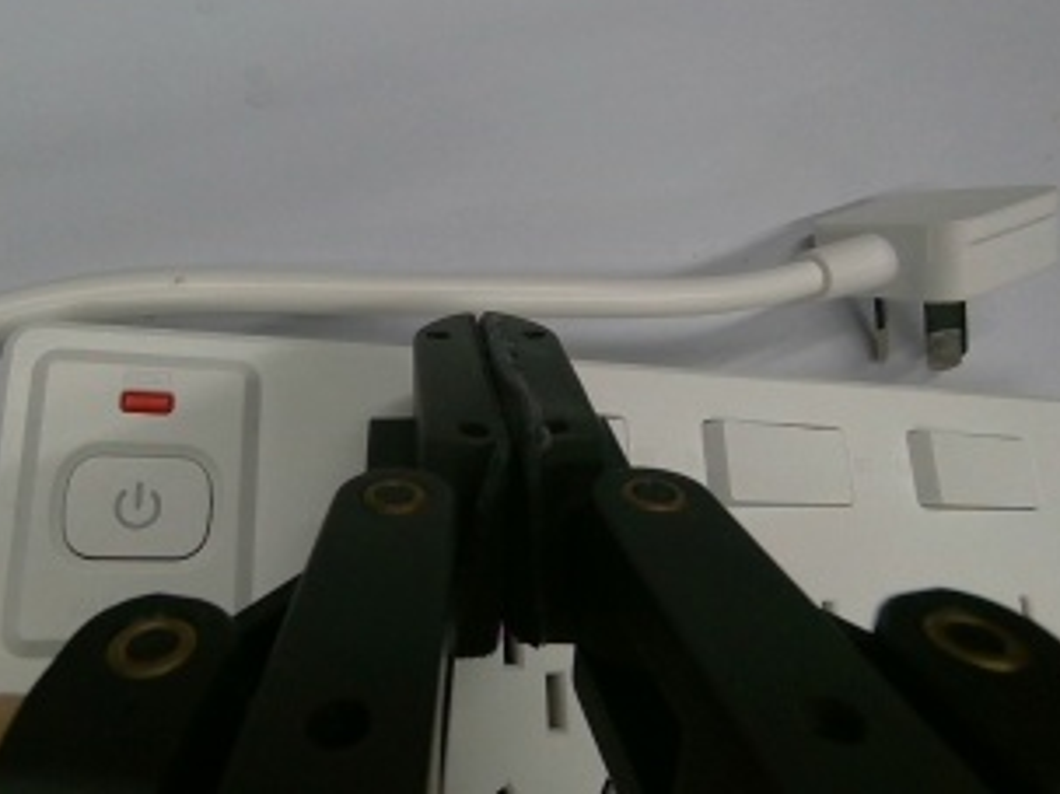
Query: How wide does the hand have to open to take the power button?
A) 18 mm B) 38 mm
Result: A
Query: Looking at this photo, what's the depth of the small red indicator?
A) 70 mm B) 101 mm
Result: B
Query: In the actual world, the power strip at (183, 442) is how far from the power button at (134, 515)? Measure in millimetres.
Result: 11 mm
